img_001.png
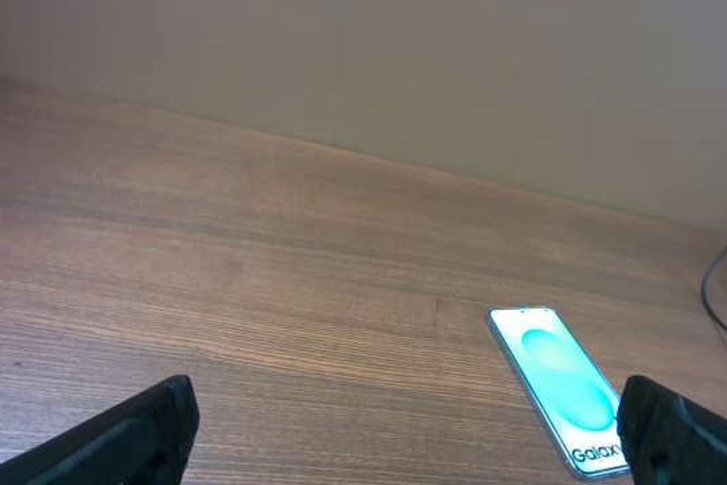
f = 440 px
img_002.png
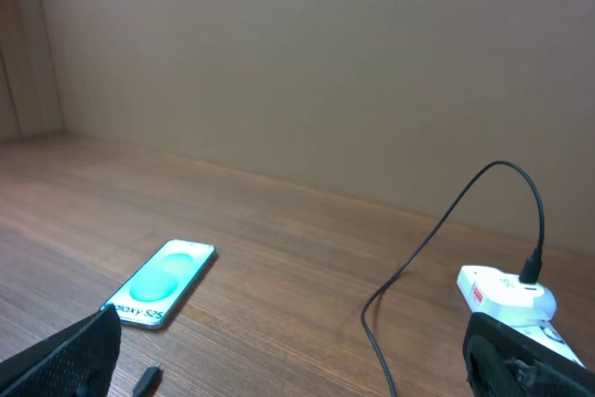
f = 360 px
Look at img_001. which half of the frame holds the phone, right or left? Right
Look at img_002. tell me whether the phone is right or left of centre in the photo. Left
